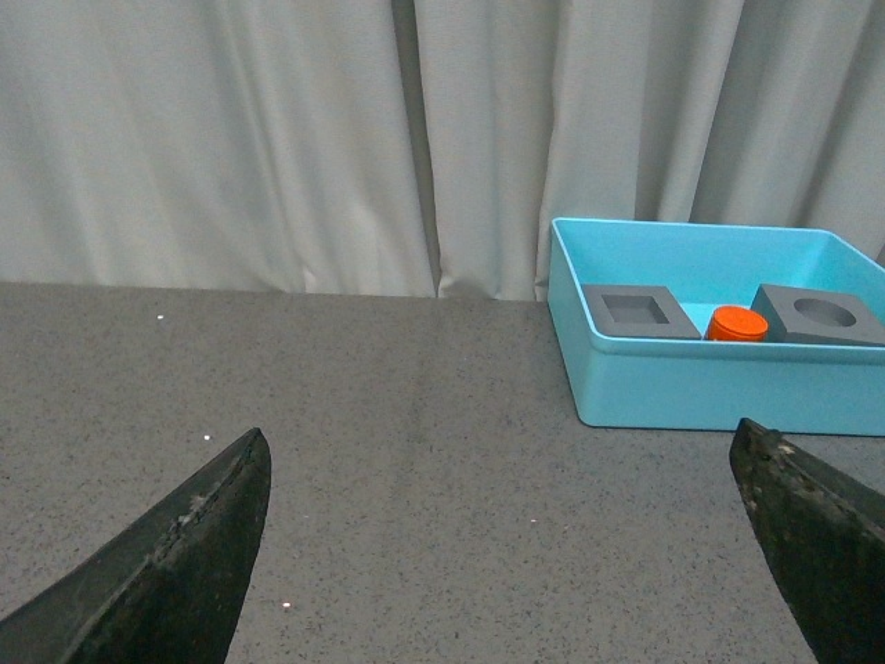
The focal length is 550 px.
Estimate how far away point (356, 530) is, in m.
0.396
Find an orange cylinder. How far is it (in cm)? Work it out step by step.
Pixel: (733, 324)
Edge pixels: (710, 323), (766, 323)
Size in the image = 766 − 710 = 56 px
True size ≈ 4.9 cm
Depth = focal length × true size / size in the image = 550 × 4.9 / 56 = 48.1 cm
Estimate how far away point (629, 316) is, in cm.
50.4
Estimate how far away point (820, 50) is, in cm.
53.2
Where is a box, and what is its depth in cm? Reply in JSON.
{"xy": [658, 383], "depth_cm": 45.3}
